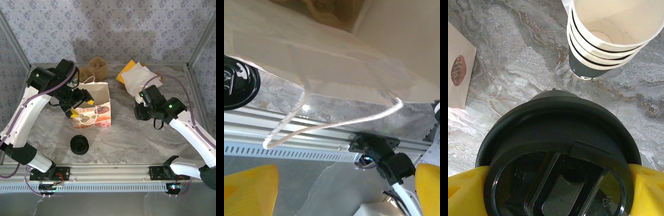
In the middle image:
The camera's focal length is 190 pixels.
* **the rail at x=244, y=125 left or right of hand:** left
* **left or right from the jaws to the bag at x=414, y=44:** right
* **the bag at x=414, y=44 vertical alignment error from the gripper axis, hand camera:** up: 0.04 m
* **estimated depth of the bag at x=414, y=44:** 0.21 m
